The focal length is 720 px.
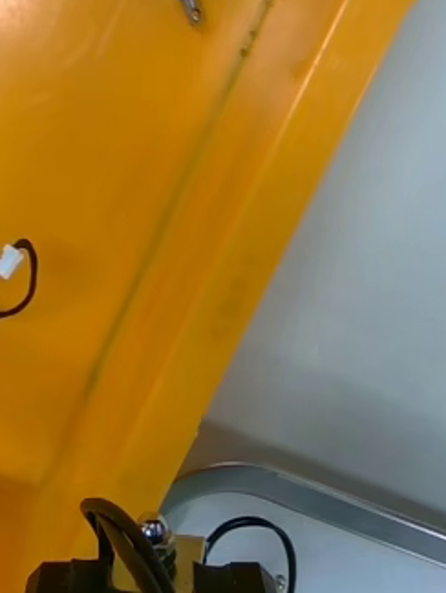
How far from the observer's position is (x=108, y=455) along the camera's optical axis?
0.205 m

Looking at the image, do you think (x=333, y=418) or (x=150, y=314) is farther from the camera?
(x=333, y=418)

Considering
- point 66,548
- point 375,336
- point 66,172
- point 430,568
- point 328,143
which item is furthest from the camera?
point 430,568

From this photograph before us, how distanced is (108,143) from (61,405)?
97 millimetres

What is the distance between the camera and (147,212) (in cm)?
24.2

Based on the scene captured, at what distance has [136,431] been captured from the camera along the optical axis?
194mm

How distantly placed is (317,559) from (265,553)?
0.070 ft

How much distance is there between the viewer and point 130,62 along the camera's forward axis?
0.226 metres

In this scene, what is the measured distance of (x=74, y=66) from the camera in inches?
8.79

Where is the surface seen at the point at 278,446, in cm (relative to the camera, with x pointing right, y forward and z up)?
(2.0, 27.9, -5.6)

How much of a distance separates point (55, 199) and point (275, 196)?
90 mm

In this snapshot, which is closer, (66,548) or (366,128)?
(66,548)

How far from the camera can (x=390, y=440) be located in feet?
0.938

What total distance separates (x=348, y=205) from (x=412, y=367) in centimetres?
6.8

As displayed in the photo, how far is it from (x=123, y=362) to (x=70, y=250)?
0.043 meters

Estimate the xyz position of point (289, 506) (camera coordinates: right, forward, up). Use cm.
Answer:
(2.2, 25.3, -7.1)

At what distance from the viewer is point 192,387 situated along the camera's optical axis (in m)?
0.192

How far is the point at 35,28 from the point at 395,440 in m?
0.199

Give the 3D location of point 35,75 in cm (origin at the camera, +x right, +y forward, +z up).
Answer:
(-6.0, 22.2, 7.1)

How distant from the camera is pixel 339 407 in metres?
0.278

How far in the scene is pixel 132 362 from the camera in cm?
22.2

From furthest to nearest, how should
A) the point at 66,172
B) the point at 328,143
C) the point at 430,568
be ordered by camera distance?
1. the point at 430,568
2. the point at 66,172
3. the point at 328,143

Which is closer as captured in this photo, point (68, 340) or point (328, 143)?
point (328, 143)
